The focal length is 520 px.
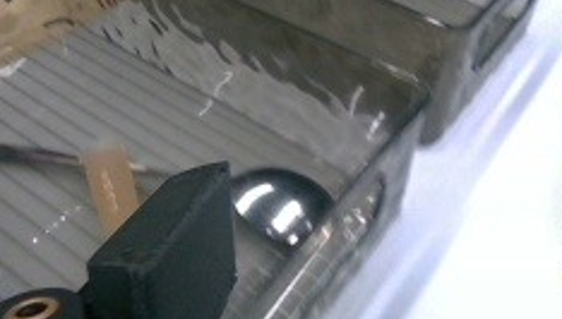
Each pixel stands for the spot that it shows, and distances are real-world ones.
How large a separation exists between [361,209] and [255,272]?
2.56 inches

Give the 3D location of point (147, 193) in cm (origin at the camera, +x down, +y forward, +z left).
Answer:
(1.6, 26.4, 6.3)

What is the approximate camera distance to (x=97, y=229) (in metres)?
0.253

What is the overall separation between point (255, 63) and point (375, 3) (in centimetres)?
6.5

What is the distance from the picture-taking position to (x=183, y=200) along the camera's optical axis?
8.8 cm

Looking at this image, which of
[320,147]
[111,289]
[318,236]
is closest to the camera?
[111,289]

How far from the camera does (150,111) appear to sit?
0.301m

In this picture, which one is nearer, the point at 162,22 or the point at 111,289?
the point at 111,289

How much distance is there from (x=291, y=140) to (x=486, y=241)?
4.46 inches

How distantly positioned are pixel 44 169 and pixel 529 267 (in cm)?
24.1

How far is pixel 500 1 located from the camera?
9.31 inches

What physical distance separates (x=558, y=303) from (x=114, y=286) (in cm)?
21.1

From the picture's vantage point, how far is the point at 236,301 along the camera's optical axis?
22.4 centimetres

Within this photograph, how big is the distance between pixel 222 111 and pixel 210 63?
2.8 cm

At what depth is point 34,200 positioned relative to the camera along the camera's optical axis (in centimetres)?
26.5

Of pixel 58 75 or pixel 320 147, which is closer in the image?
pixel 320 147

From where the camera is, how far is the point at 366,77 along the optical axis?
0.714 ft

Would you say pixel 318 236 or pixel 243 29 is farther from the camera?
pixel 243 29

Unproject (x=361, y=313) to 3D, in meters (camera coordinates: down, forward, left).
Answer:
(0.066, 0.220, -0.035)

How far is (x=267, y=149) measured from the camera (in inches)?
11.03

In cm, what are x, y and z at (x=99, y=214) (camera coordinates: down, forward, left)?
(2.5, 25.3, 8.2)

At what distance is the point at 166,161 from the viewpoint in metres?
0.278

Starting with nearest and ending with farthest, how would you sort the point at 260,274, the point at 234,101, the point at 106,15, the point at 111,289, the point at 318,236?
the point at 111,289, the point at 318,236, the point at 260,274, the point at 234,101, the point at 106,15
